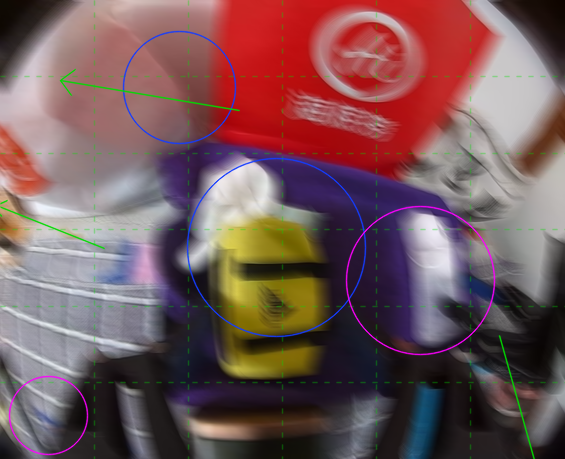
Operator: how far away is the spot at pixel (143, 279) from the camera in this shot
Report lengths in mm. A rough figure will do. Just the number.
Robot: 155
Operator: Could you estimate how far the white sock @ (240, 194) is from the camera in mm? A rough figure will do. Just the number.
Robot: 149
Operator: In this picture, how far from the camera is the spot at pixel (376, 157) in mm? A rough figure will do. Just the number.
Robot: 205
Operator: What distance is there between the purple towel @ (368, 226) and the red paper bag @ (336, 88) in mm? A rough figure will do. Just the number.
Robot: 146
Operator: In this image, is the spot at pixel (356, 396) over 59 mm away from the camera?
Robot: yes
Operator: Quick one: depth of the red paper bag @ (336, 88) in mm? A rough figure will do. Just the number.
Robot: 137
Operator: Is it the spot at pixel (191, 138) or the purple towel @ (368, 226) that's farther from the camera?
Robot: purple towel @ (368, 226)
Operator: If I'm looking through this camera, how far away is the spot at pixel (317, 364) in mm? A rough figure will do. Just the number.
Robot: 147
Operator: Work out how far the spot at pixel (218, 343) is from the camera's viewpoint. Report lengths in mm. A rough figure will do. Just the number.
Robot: 146
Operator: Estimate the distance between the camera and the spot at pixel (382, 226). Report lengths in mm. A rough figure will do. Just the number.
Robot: 229
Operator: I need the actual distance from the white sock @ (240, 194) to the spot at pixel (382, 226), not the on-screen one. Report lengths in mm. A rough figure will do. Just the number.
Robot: 167
